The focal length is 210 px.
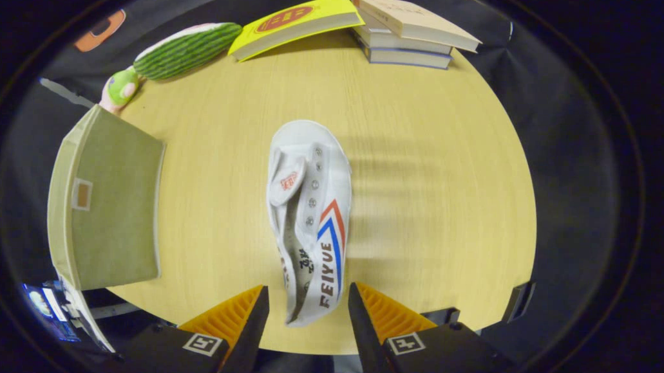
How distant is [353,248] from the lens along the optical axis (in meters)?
0.21

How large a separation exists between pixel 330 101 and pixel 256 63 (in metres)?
0.20

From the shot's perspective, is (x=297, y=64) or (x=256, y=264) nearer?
(x=256, y=264)

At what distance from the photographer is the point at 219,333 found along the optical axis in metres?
0.06

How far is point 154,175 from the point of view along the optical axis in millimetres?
238

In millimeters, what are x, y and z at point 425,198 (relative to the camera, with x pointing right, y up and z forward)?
(111, -14, 227)

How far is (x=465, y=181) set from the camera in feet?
0.77

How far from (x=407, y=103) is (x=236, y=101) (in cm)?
26.2

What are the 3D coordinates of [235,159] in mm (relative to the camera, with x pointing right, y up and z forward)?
(-124, 42, 248)

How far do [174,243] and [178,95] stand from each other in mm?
348

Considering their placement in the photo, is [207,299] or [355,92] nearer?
[207,299]

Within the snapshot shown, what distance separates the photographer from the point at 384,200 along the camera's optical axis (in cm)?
22.7

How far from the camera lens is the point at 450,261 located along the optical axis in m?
0.20

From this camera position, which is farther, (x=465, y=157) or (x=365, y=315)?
(x=465, y=157)

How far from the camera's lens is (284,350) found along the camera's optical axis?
0.18 meters

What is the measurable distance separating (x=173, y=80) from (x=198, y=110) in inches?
8.65

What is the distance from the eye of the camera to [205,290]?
0.659ft
